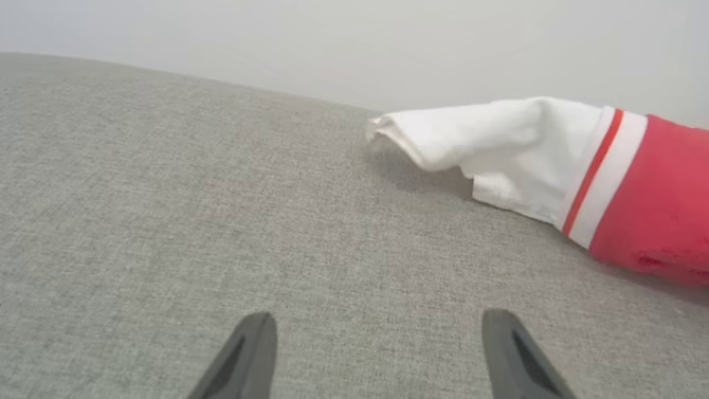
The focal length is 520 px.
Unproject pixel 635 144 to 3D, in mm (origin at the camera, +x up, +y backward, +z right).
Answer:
(22, -204, 112)

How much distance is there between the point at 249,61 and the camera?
21.74 inches

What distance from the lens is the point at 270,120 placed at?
0.994ft

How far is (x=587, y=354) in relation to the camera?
0.567ft

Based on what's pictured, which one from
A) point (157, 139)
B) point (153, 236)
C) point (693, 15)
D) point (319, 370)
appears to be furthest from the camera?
point (693, 15)

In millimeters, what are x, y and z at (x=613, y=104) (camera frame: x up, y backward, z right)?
(97, -531, 265)

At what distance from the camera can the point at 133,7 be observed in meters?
0.540

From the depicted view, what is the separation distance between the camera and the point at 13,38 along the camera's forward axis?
567 mm

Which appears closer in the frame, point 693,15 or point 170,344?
point 170,344

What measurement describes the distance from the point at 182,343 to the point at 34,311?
1.95 inches

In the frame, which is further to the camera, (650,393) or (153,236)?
(153,236)

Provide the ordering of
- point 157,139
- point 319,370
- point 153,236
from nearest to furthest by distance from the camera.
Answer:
1. point 319,370
2. point 153,236
3. point 157,139

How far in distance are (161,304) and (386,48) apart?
0.412 meters

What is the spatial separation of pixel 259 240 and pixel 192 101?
5.51 inches

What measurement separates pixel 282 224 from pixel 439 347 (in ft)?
0.278

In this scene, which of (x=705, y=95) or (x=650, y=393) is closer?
(x=650, y=393)

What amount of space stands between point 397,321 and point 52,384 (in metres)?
0.106

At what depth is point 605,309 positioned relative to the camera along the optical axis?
19.4 centimetres

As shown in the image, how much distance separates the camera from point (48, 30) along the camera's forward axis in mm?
558

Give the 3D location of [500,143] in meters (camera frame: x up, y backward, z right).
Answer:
(0.024, -0.226, 0.063)

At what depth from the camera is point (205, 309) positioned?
6.81 inches

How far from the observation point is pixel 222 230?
21.0 centimetres

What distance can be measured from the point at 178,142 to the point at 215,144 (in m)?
0.018
